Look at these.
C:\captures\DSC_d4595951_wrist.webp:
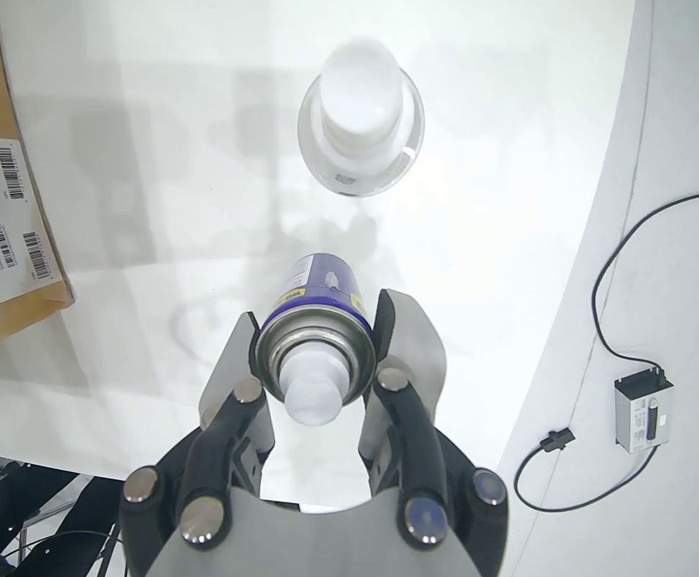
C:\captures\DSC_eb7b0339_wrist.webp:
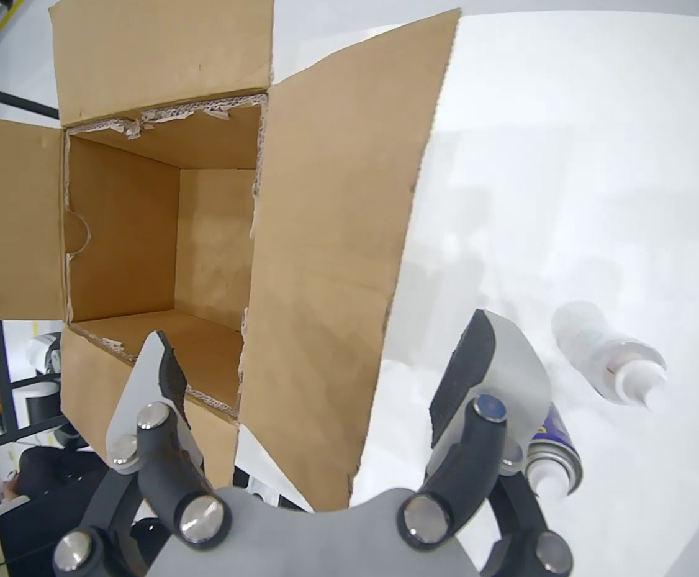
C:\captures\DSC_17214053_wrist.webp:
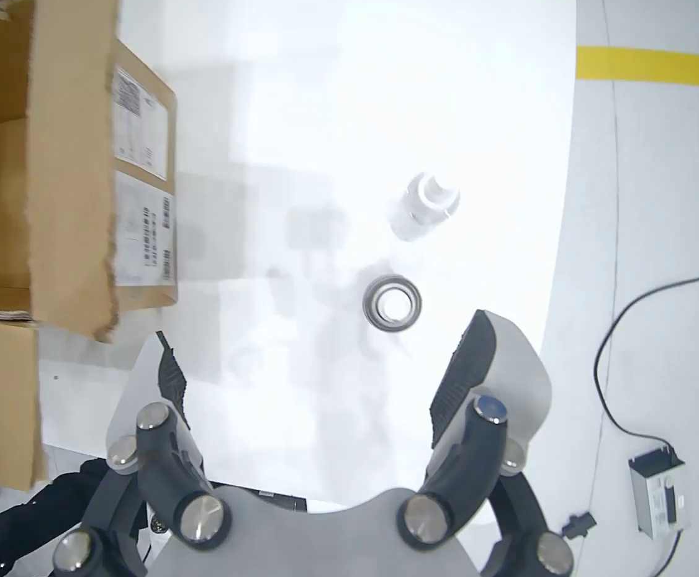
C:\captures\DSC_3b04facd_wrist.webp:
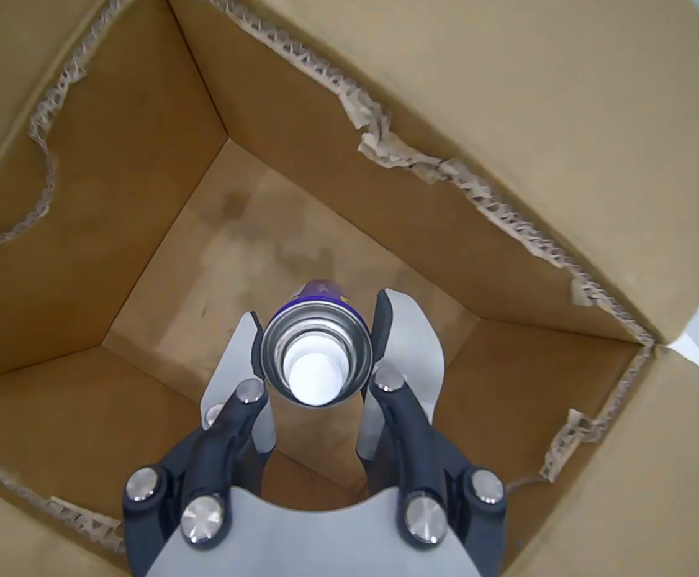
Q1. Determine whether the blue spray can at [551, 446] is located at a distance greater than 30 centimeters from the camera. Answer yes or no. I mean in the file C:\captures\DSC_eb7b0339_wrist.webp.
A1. no

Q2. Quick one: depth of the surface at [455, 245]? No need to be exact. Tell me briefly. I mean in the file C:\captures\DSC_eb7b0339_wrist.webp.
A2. Around 30 centimeters.

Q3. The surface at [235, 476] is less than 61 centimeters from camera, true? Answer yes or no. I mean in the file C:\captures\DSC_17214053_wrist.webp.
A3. yes

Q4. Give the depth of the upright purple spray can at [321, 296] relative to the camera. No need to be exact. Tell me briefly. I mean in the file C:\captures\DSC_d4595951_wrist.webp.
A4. Estimated at 10 centimeters.

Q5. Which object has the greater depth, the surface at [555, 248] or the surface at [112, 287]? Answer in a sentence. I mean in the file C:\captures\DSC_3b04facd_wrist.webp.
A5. The surface at [112, 287] is more distant.

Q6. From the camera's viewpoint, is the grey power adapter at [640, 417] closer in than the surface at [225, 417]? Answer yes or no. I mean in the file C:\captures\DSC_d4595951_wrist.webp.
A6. no

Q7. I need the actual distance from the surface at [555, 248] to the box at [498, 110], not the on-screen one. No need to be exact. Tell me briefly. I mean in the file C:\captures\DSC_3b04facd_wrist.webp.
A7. Looks like 7 centimeters.

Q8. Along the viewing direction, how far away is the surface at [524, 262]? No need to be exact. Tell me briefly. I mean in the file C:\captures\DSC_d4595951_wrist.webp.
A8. About 20 centimeters.

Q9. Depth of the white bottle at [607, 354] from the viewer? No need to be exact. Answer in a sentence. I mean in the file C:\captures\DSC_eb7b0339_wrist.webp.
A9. The depth is 19 centimeters.

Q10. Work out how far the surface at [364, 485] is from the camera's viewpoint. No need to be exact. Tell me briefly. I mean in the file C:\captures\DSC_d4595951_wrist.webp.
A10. Approximately 27 centimeters.

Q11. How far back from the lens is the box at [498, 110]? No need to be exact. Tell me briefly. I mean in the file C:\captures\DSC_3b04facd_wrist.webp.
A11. Around 13 centimeters.

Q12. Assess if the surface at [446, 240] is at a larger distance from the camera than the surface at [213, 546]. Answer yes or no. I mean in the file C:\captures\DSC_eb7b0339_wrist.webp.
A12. yes

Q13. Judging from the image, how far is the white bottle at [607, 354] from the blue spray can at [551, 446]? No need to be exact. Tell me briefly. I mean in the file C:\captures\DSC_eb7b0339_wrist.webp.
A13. ~7 centimeters

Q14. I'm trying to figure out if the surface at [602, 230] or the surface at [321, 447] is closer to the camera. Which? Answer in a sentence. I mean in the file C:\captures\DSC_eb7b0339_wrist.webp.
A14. That would be the surface at [321, 447].

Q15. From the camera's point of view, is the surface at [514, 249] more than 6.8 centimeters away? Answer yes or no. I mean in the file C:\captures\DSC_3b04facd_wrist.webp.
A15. yes

